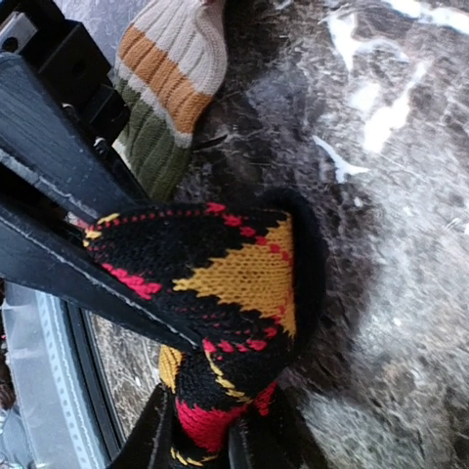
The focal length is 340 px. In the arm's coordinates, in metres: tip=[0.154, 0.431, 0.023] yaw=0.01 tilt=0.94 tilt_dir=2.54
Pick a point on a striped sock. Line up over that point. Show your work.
Striped sock: at (171, 63)
Spot straight below the gripper: (237, 389)
Offset right in the image: about -0.027 m
Offset up in the image: about 0.122 m
Image right, in the arm's axes = (cos(yaw), sin(yaw)) = (cos(0.01), sin(0.01)) = (1.000, 0.010)
Image up, in the arm's axes = (-sin(yaw), cos(yaw)) = (-0.010, 1.000)
Move = offset right * image right + offset up * image up = -0.027 * (1.000, 0.010) + 0.122 * (-0.010, 1.000) = (-0.028, 0.122) m
New position = tip + move = (0.154, 0.431) + (-0.028, 0.122) = (0.126, 0.553) m
Length of the move = sqrt((-0.028)^2 + 0.122^2) = 0.125 m
Already lined up (within 0.02 m)? 0.125 >= 0.02, so no
